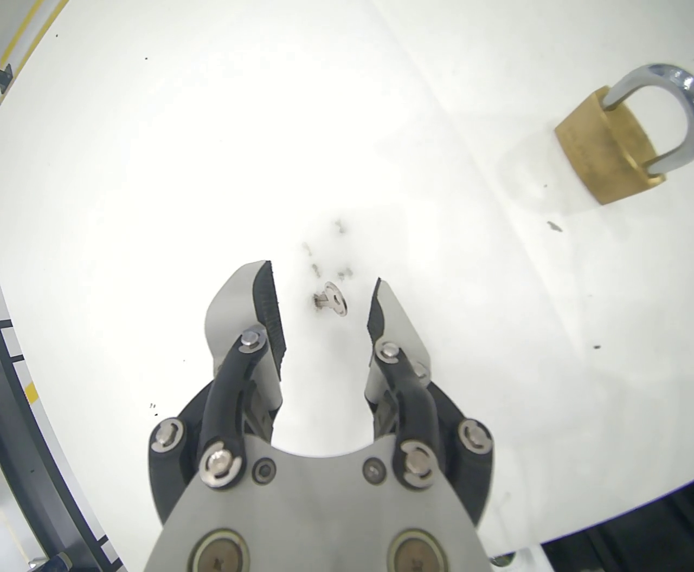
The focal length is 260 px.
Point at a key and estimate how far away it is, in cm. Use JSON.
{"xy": [331, 298], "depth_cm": 15.1}
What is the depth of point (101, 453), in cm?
22.0
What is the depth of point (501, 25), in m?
0.122
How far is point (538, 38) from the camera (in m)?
0.118
